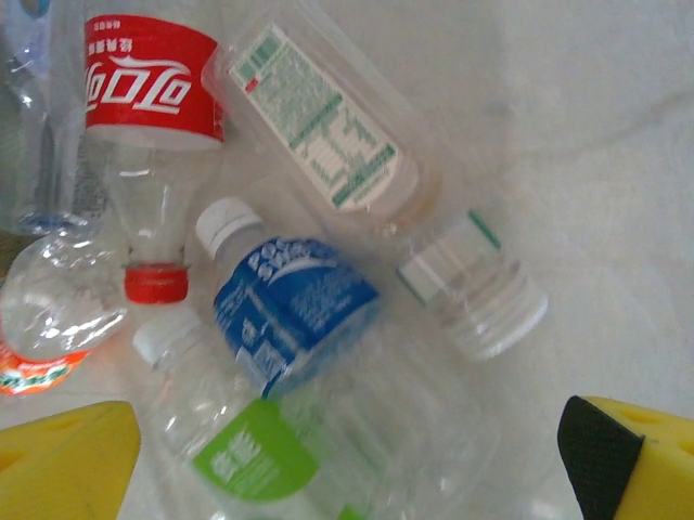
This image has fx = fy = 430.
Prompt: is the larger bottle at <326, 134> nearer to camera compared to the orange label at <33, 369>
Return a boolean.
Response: true

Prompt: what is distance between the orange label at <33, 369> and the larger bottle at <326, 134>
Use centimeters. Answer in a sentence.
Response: The real-world distance between the orange label at <33, 369> and the larger bottle at <326, 134> is approximately 20.1 cm.

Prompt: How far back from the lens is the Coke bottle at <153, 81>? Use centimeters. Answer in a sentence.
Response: From the lens, the Coke bottle at <153, 81> is about 17.9 cm away.

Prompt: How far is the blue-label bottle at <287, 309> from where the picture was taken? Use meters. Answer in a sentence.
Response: Along the camera's viewing axis, the blue-label bottle at <287, 309> is 0.165 m out.

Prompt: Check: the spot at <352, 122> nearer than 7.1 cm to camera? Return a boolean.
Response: false

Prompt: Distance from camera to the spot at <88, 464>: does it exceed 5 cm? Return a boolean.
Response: true

